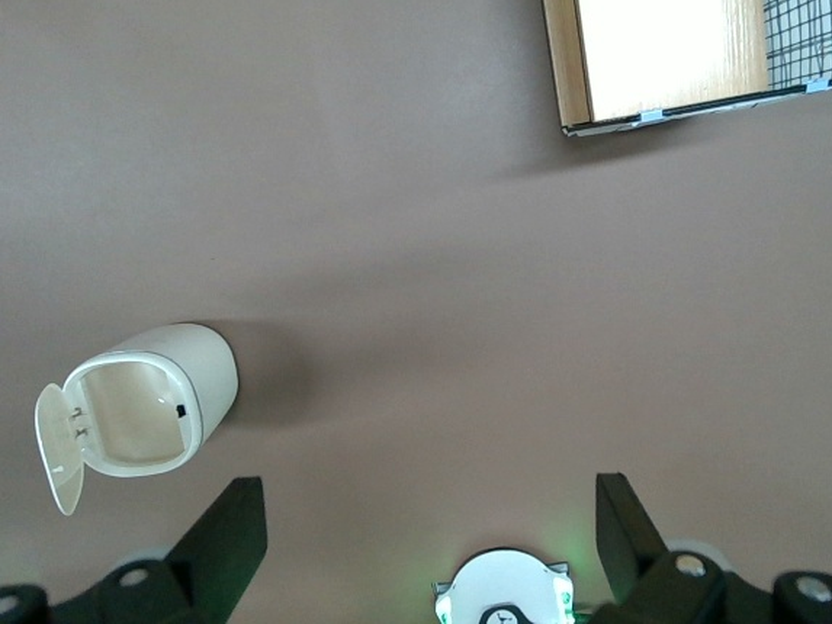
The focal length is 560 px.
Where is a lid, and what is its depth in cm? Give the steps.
Position in the image: (60, 449)
Edges: (47, 386), (72, 512)
Span in the image = √((72 - 47)² + (512 - 386)²) = 128 px
Real span ≈ 11.6 cm
Distance from the camera = focal length · real span / span in the image = 560 · 11.6 / 128 = 50.8 cm
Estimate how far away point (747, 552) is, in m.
0.762
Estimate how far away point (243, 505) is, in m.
0.125
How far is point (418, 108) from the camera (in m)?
0.624
